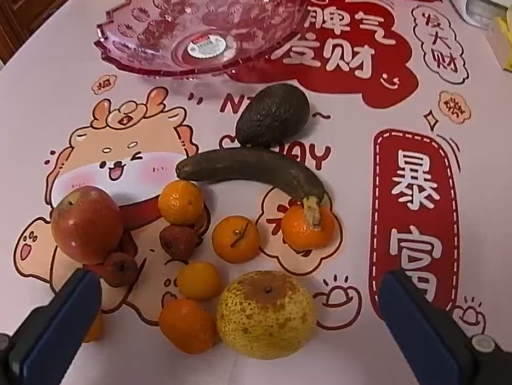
the tangerine located at 237,235 physical width:
39 mm
est. distance the smaller orange fruit located at 185,322 to the tangerine located at 237,235:
79 mm
the speckled yellow pear located at 267,317 depth:
203 mm
